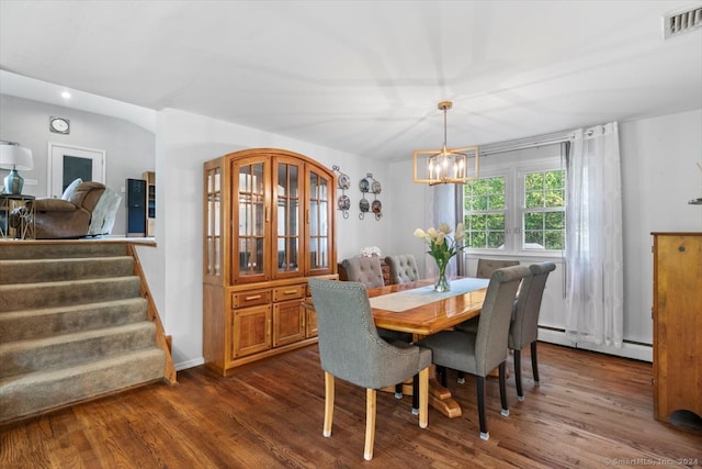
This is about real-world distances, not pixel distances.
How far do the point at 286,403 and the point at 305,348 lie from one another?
1.20 metres

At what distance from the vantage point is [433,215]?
4.83m

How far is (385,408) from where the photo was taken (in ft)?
8.20

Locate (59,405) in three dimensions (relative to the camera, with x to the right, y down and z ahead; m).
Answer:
(-2.02, 1.18, 2.45)

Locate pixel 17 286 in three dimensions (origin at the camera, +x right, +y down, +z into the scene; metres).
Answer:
(-2.72, 0.42, 2.88)

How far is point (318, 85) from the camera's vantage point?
8.65 feet

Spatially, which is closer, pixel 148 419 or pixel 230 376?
pixel 148 419

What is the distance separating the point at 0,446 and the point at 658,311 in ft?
13.5

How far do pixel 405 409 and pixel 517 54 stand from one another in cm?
244

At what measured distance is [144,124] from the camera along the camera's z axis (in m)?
6.79

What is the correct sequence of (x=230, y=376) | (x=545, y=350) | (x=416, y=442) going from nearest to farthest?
1. (x=416, y=442)
2. (x=230, y=376)
3. (x=545, y=350)

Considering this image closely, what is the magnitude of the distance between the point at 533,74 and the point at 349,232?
3.00 m

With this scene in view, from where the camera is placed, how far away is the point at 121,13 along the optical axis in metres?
1.78

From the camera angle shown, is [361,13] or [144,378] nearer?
[361,13]

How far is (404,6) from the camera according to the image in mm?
1717

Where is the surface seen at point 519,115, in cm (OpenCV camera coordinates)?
(159, -112, 333)

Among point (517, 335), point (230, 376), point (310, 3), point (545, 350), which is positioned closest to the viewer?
point (310, 3)

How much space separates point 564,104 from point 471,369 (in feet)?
7.92

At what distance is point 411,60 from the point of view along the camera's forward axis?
225 cm

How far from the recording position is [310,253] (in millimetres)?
3867

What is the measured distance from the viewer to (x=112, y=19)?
6.00 ft

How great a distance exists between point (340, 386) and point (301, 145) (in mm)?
2784

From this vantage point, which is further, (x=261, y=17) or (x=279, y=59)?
(x=279, y=59)
